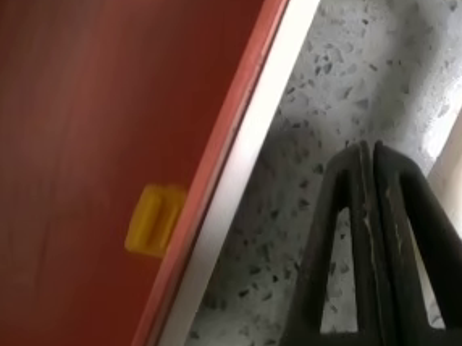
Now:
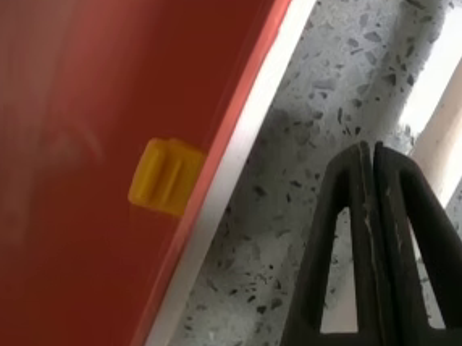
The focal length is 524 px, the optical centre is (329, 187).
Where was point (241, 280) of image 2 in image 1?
out of view
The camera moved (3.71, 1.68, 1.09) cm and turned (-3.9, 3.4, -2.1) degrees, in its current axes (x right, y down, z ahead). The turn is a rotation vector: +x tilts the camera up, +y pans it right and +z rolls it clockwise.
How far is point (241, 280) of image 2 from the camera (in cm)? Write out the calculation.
Same point in image 1: out of view, so can't triangulate
Depth by eye ≈ 16.0 cm
